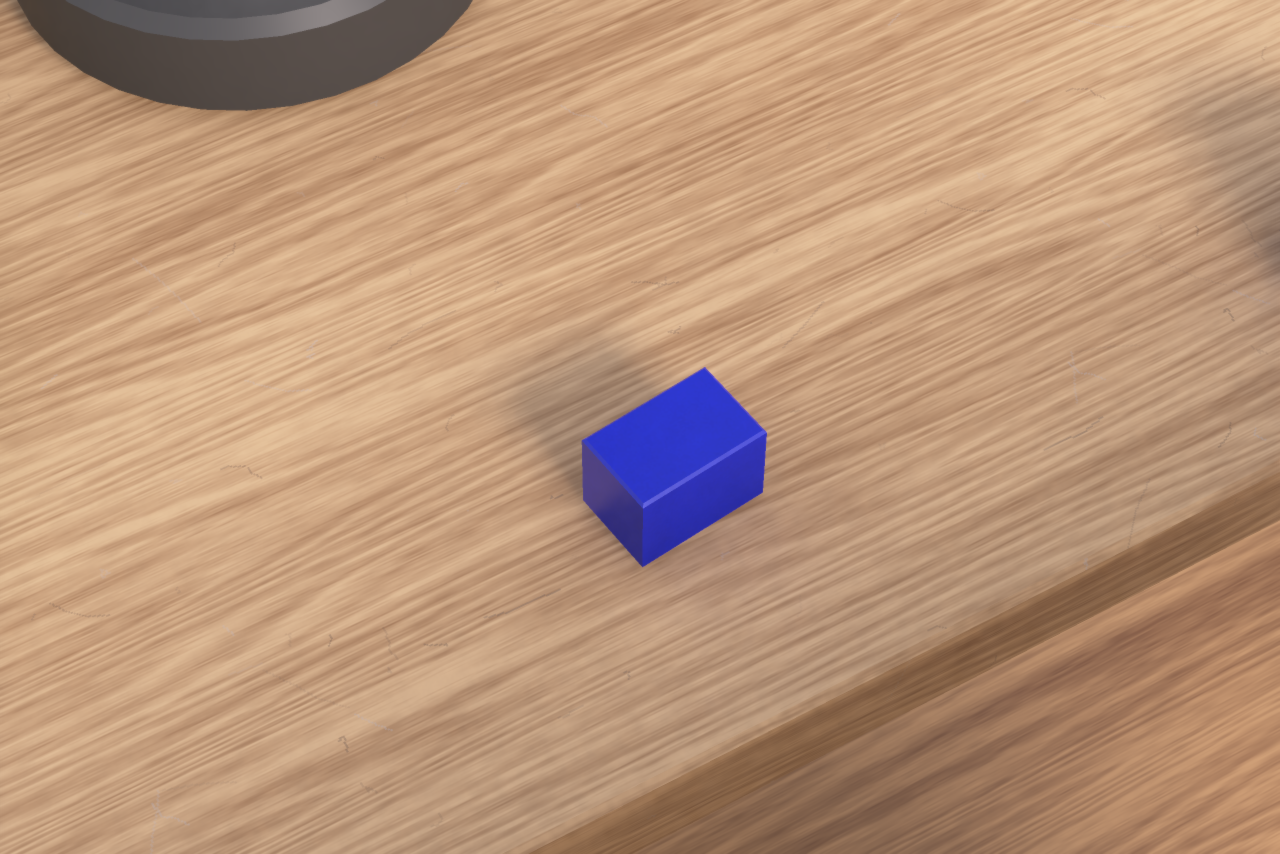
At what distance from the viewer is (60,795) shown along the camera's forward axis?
644 mm

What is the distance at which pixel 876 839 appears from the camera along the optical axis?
139.7cm

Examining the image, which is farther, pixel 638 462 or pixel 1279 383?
pixel 1279 383

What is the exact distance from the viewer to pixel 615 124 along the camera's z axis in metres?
0.763

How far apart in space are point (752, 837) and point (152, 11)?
0.751 m

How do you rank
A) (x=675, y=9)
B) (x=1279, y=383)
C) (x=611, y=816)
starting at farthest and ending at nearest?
(x=675, y=9) > (x=1279, y=383) > (x=611, y=816)

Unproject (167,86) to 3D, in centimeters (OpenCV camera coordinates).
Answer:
(-12.6, -9.1, 75.6)

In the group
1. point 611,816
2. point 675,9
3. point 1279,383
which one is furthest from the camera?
point 675,9

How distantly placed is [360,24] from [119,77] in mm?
68

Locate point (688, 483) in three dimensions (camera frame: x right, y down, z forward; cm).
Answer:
(1.1, 1.3, 66.5)

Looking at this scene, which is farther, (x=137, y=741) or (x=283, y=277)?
(x=283, y=277)

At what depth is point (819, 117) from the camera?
0.765 m

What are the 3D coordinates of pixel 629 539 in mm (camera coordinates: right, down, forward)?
(-2, 27, 677)

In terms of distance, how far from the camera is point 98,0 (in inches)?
29.24

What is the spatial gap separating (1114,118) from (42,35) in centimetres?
29.2

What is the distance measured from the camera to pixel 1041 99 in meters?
0.769

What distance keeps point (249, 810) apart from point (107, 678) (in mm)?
50

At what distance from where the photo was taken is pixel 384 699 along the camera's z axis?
659 mm

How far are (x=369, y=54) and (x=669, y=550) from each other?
0.169 metres

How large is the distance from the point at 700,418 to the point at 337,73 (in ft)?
0.514

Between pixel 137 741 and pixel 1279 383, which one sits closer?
pixel 137 741

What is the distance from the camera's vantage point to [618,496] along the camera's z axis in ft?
2.193

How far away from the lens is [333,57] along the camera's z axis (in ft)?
2.467
